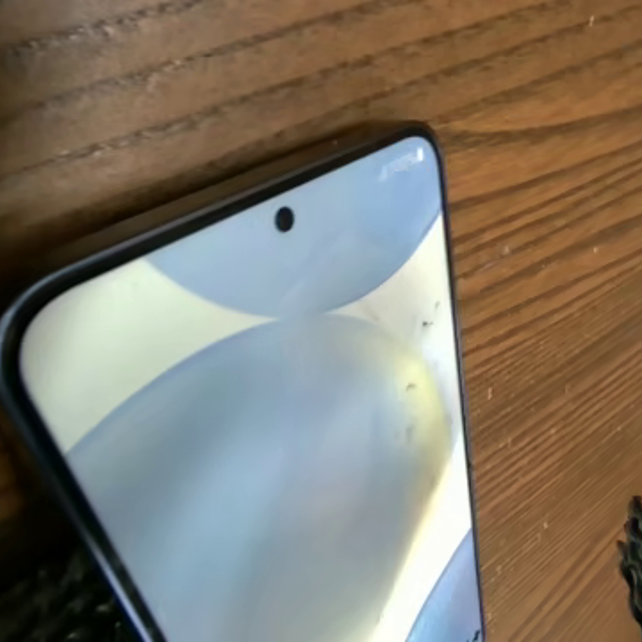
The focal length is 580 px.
| end effector tip to the phone distance | 38 millimetres |
